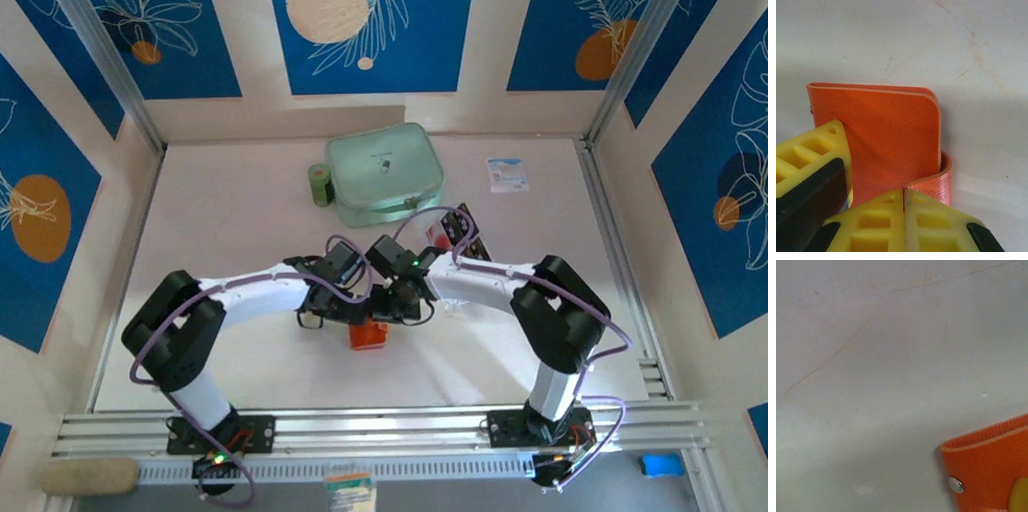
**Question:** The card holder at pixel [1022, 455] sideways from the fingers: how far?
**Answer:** right: 4.7 cm

